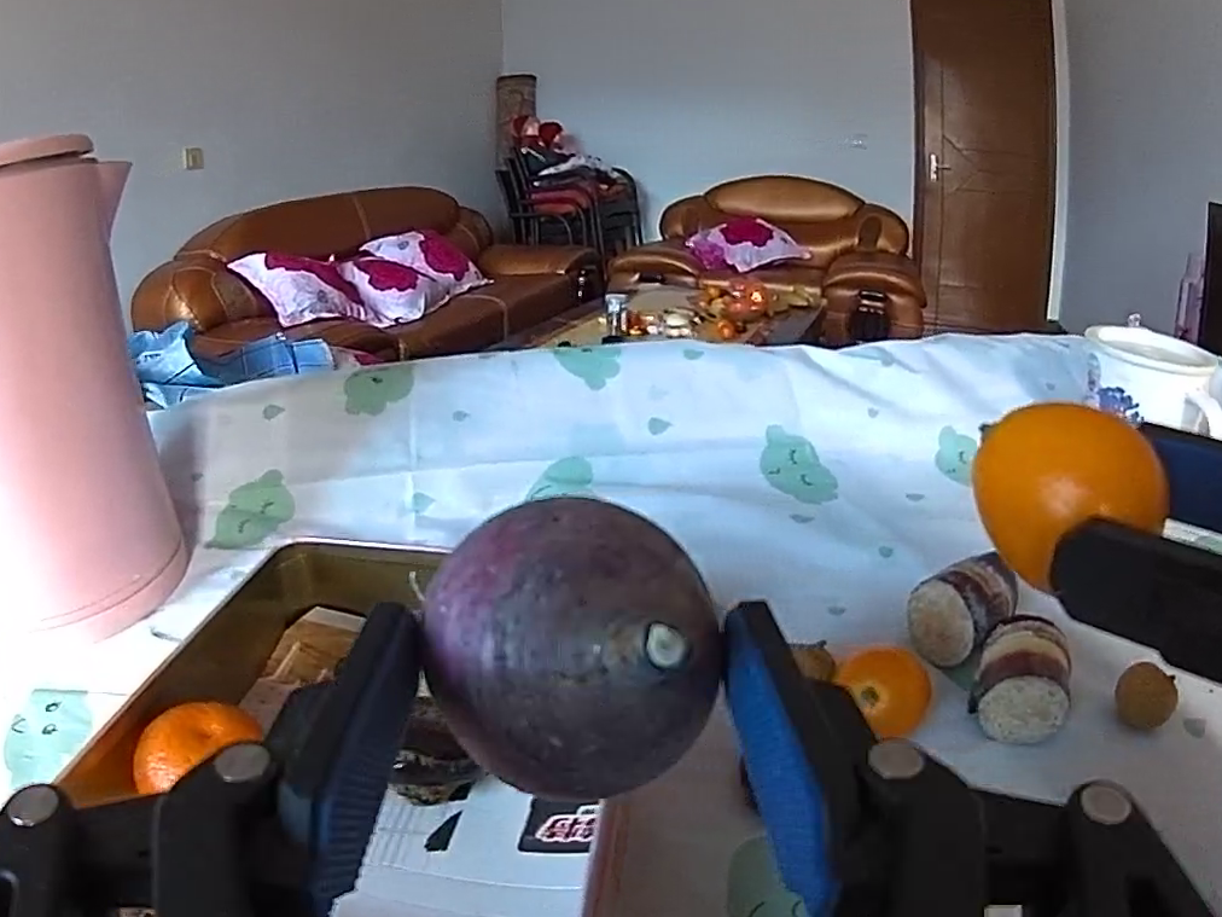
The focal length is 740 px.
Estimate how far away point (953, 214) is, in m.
3.73
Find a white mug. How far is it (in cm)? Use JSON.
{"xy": [1144, 376], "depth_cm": 34.2}
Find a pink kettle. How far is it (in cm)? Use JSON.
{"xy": [44, 508], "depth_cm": 26.7}
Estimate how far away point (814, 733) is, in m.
0.08
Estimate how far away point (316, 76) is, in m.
3.05
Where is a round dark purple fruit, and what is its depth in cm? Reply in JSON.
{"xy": [574, 649], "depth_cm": 9.9}
